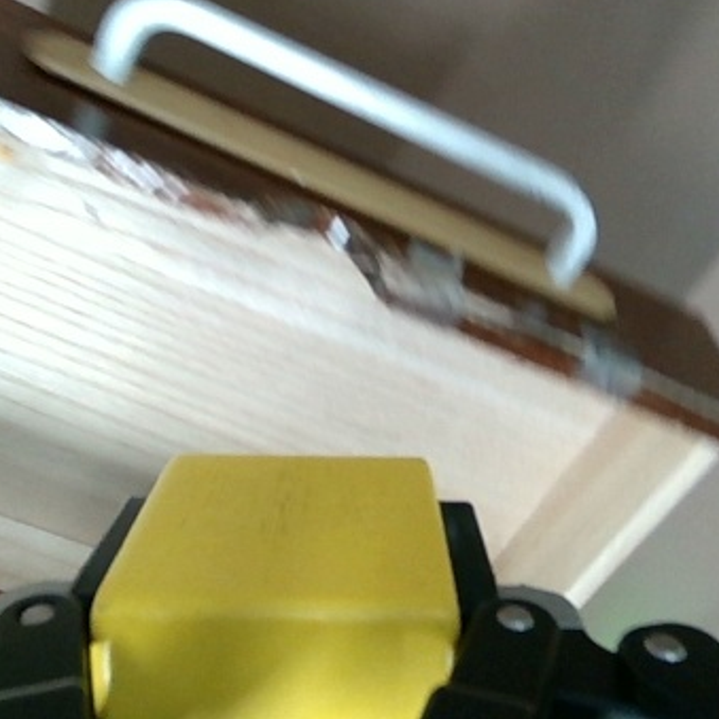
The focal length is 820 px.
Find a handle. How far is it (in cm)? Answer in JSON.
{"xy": [147, 11], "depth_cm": 23.1}
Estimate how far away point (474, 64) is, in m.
0.384
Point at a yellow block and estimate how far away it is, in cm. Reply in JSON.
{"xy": [274, 609], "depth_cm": 10.8}
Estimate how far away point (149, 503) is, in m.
0.131
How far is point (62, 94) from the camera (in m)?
0.233
